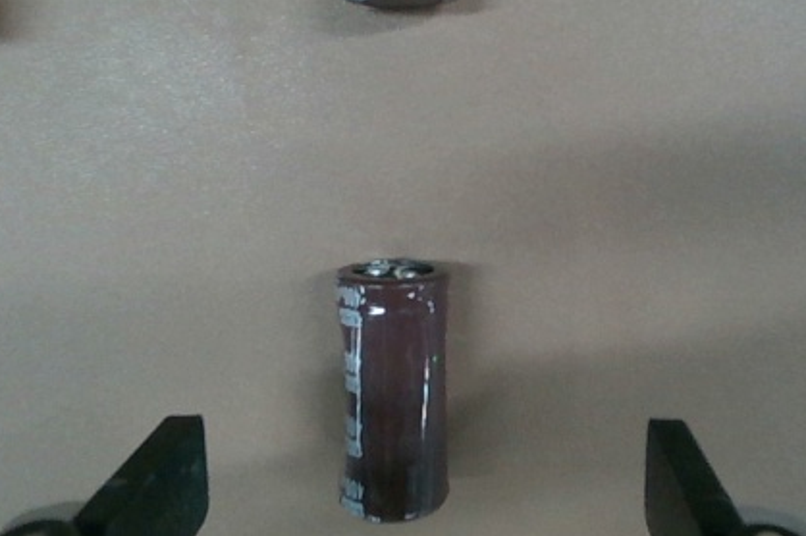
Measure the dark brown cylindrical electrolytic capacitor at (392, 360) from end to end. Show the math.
Actual size ~ 6.5 cm
Opposite edges: (392, 261), (392, 521)
Size in the image = 521 - 261 = 260 px
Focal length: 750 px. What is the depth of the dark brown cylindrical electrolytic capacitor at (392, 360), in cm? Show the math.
Depth = focal length * actual size / size in the image = 750 * 6.5 / 260 = 18.8 cm
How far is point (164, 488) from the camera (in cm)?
13.1
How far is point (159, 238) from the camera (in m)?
0.209
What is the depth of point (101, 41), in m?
0.205
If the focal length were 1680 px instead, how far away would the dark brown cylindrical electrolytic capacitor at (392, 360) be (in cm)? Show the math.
Depth = focal length * actual size / size in the image = 1680 * 6.5 / 260 = 42.0 cm
